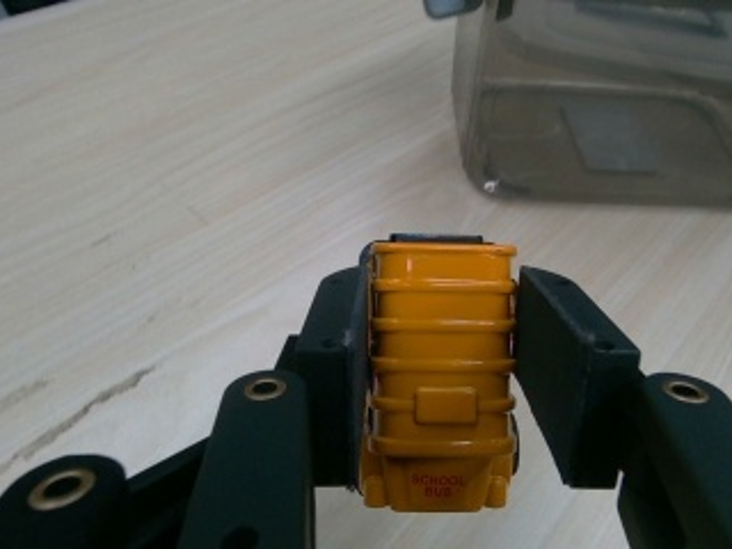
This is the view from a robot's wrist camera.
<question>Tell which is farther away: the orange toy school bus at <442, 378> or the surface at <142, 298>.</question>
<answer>the surface at <142, 298></answer>
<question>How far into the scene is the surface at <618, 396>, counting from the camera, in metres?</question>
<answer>0.072 m</answer>
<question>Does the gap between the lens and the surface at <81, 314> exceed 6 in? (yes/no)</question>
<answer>yes</answer>
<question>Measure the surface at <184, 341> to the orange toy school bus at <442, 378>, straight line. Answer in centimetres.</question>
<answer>16.0 cm</answer>
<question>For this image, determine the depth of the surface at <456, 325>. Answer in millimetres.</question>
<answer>96 mm</answer>
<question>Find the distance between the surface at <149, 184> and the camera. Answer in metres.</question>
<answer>0.283 m</answer>
